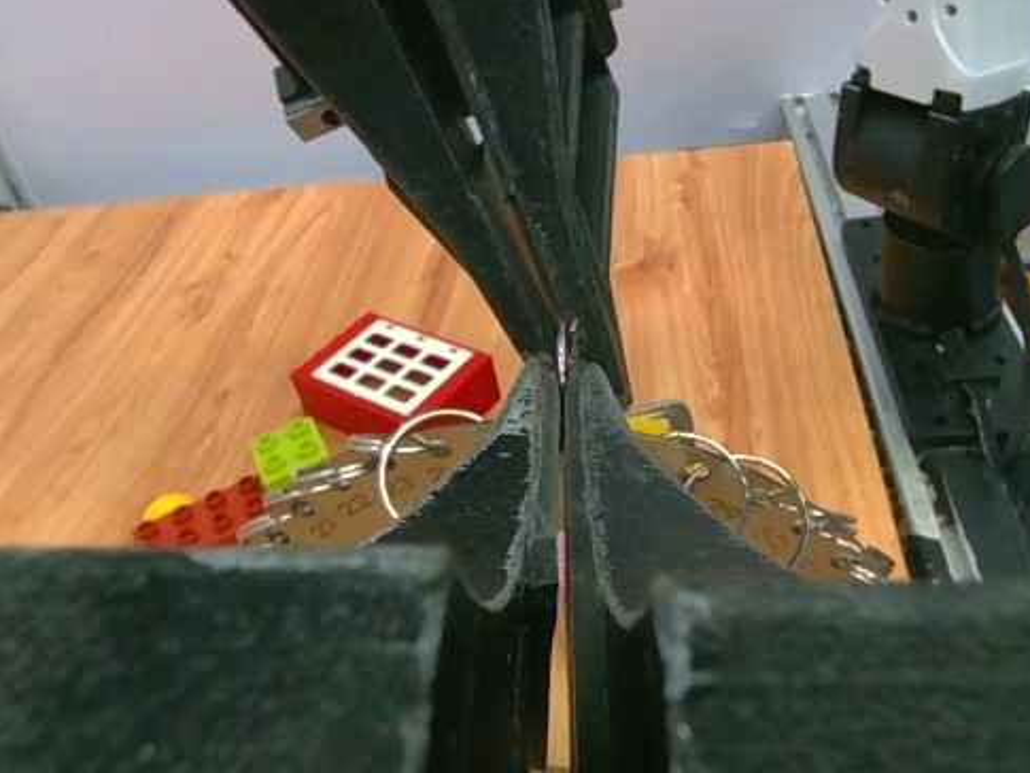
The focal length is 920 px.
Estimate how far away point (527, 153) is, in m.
0.152
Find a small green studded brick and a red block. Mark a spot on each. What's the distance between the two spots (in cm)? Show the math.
Small green studded brick: at (285, 449), depth ≈ 43.8 cm
Red block: at (387, 374), depth ≈ 49.4 cm
Gap across the image ≈ 4.8 cm
Depth gap = 49.4 − 43.8 = 5.6 cm
Distance = √(gap across the image² + depth gap²) = √(4.8² + 5.6²) = 7.4 cm
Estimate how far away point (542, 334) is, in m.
0.163
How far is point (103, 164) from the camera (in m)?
0.850
